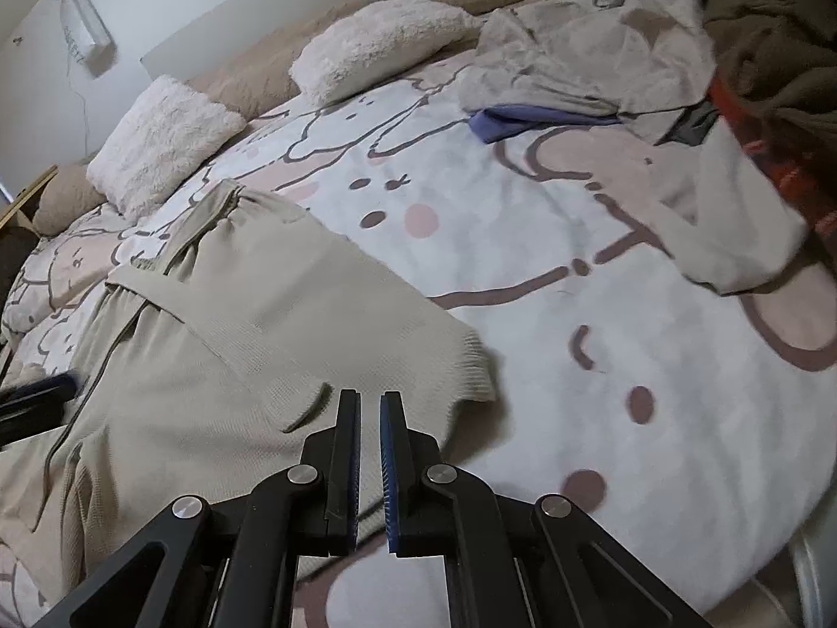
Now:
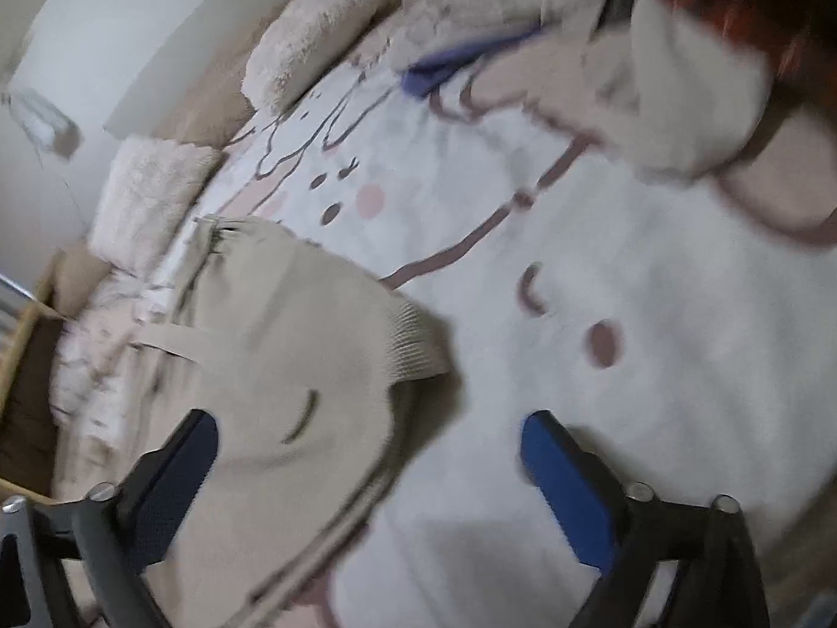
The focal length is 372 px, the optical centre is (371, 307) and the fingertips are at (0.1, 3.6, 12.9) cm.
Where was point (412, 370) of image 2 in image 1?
[475, 391]
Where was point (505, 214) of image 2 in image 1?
[562, 274]
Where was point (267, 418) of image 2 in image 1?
[267, 401]
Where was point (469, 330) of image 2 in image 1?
[517, 367]
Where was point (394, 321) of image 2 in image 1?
[459, 342]
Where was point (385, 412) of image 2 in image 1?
[442, 424]
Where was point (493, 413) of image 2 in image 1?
[541, 443]
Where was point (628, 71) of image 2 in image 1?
[692, 188]
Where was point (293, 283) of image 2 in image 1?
[324, 274]
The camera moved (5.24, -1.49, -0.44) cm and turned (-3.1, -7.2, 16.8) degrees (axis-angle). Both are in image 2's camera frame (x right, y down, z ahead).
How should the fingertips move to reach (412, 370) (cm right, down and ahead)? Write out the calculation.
Match in image 1: (475, 391)
Lens distortion: small
Without the rotation = (475, 391) rotated by (3.1, 7.2, -16.8) degrees = (544, 332)
Parallax in x = 544 - 412 = 132 px
Pixels from centre = 544 - 371 = 173 px
Depth = (focal length * move right - pixels from centre * move ahead) / parallax = (372 * 5.24 - 173 * (-0.44)) / 132 = (1949.28 - (-76.12)) / 132 = 2025.4 / 132 = 15.3 cm
Right of the camera = (x - centre x) * depth / focal length = (412 - 371) * 15.3 / 372 = 1.7 cm
Down from the camera = (y - centre y) * depth / focal length = (370 - 307) * 15.3 / 372 = 2.6 cm
Offset = (right, down, depth) - fingertips = (1.7, 2.6, 15.3) - (0.1, 3.6, 12.9) = (1.6, -1.0, 2.4) cm
Between the fingers? no
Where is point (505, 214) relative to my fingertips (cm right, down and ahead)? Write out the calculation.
Match in image 1: (562, 274)
Lens distortion: too large to triangulate
Depth: about 18.4 cm
Right of the camera: about 7.1 cm
Down from the camera: about -4.9 cm
Offset = (right, down, depth) - fingertips = (7.1, -4.9, 18.4) - (0.1, 3.6, 12.9) = (7.0, -8.5, 5.5) cm
Between the fingers? no
